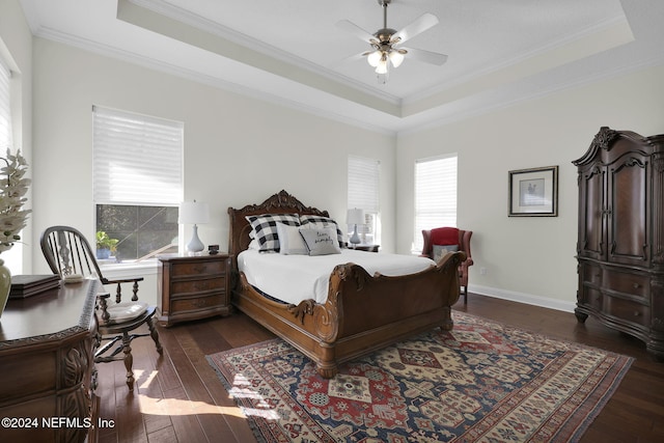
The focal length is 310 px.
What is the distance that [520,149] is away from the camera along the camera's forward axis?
4422 mm

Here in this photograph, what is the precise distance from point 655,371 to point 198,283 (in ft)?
13.3

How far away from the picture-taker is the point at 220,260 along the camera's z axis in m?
3.53

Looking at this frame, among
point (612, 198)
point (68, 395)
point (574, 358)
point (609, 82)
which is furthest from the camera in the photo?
point (609, 82)

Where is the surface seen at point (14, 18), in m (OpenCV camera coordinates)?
(-2.46, -1.58, 2.42)

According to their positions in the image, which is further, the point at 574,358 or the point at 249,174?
the point at 249,174

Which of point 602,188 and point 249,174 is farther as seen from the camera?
point 249,174

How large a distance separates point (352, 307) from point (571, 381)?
1.65 metres

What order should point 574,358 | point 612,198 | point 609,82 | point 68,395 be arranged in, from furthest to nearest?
1. point 609,82
2. point 612,198
3. point 574,358
4. point 68,395

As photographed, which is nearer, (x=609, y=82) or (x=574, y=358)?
(x=574, y=358)

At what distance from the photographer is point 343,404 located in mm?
1947

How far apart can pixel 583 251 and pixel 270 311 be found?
3429 mm

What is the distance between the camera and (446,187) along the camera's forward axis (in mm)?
5336

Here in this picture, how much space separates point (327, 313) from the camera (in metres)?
2.28

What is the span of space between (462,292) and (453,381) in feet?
9.02

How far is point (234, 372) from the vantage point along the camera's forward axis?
2324mm

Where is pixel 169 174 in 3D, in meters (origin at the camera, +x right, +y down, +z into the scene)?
(-1.93, -0.56, 3.71)

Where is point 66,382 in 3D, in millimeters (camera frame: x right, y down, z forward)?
(-735, 446, 866)

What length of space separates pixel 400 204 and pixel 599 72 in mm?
3293

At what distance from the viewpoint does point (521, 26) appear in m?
3.28

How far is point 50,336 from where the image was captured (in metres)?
0.84

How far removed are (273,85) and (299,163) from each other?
45.4 inches

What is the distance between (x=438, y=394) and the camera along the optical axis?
2.06 m
